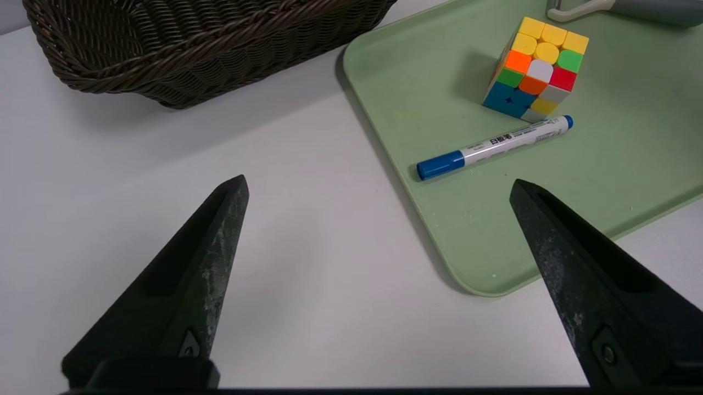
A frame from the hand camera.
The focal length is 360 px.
[request] Does the spot at pixel (575, 61) appear deeper in the image than the spot at pixel (126, 145)?
[reply] no
[request] distance from the spot at pixel (326, 378) to the spot at pixel (524, 97) in millimetres?
[reply] roughly 279 mm
[request] checking depth order, the spot at pixel (627, 363) or the spot at pixel (326, 378) nearer the camera?
[reply] the spot at pixel (627, 363)
[request] What's the z-distance of the spot at pixel (403, 44) from the camera in millimetres?
[reply] roughly 352 mm
